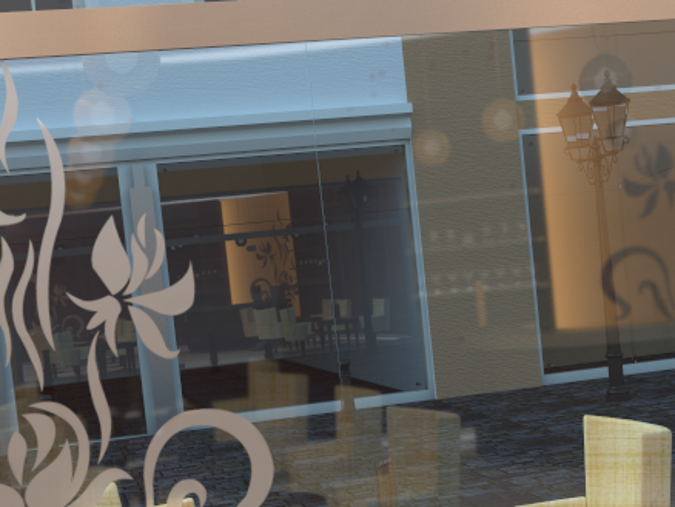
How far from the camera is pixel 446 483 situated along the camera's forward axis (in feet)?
15.3

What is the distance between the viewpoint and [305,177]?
4.61 meters

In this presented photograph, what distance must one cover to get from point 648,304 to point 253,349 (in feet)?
4.68

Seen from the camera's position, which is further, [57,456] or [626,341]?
[626,341]

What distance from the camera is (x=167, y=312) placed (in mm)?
4497

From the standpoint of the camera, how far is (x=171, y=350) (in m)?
4.50

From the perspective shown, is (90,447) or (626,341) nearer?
(90,447)

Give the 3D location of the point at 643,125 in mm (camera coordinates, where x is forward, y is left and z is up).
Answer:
(4863, -1088, 453)

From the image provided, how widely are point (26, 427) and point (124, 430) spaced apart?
31cm

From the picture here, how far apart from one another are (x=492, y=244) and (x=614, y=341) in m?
0.57

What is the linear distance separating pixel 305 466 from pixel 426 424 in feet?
1.44

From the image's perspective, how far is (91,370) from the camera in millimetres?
4441

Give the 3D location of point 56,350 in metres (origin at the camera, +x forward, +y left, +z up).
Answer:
(4.42, 0.90, -0.31)

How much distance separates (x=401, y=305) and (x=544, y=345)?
1.77ft

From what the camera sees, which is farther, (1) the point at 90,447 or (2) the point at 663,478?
(2) the point at 663,478

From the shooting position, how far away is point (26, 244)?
4.41 metres

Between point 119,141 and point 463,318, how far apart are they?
1.29 m

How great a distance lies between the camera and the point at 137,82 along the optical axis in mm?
4504

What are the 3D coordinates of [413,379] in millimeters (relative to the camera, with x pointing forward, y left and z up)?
(4661, -262, -434)

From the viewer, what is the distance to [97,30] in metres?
4.47

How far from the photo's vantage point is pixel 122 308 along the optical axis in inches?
176
